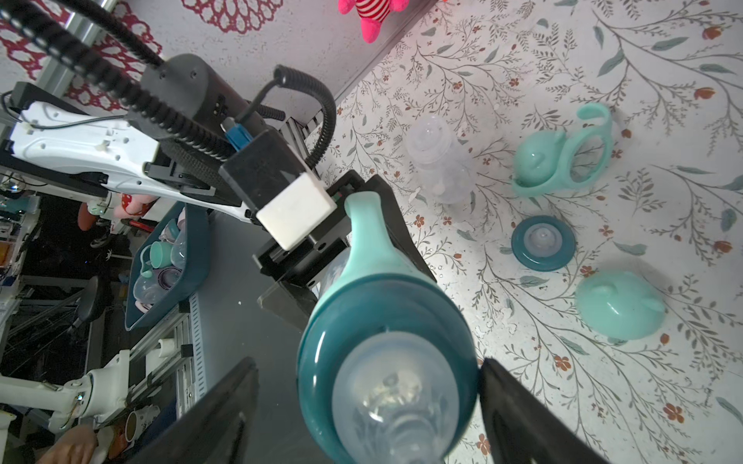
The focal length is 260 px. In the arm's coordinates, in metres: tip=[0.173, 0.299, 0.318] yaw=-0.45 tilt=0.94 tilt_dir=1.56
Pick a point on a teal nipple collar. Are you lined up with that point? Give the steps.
Teal nipple collar: at (386, 321)
Spot straight below the gripper: (370, 375)
Offset right in the image ≈ 0.016 m
Offset up in the image ≈ 0.017 m
Image right, in the arm's axes = (cos(yaw), sin(yaw)) = (cos(-0.45), sin(-0.45)) = (0.900, -0.435)
Image up, in the arm's axes = (-sin(yaw), cos(yaw)) = (0.435, 0.900)
Move = offset right × image right + offset up × image up = 0.016 × (0.900, -0.435) + 0.017 × (0.435, 0.900) = (0.022, 0.008) m
Goal = tip + move = (0.173, 0.299) + (0.022, 0.008) = (0.195, 0.307) m
Distance to move = √(0.022² + 0.008²) = 0.023 m
Lined up (within 0.02 m)? 0.023 ≥ 0.02, so no
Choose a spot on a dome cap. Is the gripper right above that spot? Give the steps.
Dome cap: at (537, 161)
Spot straight below the gripper: (370, 375)
Offset right in the image ≈ 0.096 m
Offset up in the image ≈ 0.200 m
Image right, in the arm's axes = (cos(yaw), sin(yaw)) = (cos(-0.45), sin(-0.45)) = (0.900, -0.435)
Image up, in the arm's axes = (-sin(yaw), cos(yaw)) = (0.435, 0.900)
Move = offset right × image right + offset up × image up = 0.096 × (0.900, -0.435) + 0.200 × (0.435, 0.900) = (0.173, 0.138) m
Goal = tip + move = (0.173, 0.299) + (0.173, 0.138) = (0.346, 0.437) m
Distance to move = √(0.173² + 0.138²) = 0.221 m
Lined up (within 0.02 m)? 0.221 ≥ 0.02, so no
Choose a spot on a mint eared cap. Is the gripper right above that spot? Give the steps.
Mint eared cap: at (619, 305)
Spot straight below the gripper: (370, 375)
Offset right in the image ≈ 0.133 m
Offset up in the image ≈ 0.037 m
Image right, in the arm's axes = (cos(yaw), sin(yaw)) = (cos(-0.45), sin(-0.45)) = (0.900, -0.435)
Image up, in the arm's axes = (-sin(yaw), cos(yaw)) = (0.435, 0.900)
Move = offset right × image right + offset up × image up = 0.133 × (0.900, -0.435) + 0.037 × (0.435, 0.900) = (0.136, -0.025) m
Goal = tip + move = (0.173, 0.299) + (0.136, -0.025) = (0.309, 0.274) m
Distance to move = √(0.136² + (-0.025)²) = 0.138 m
Lined up (within 0.02 m)? 0.138 ≥ 0.02, so no
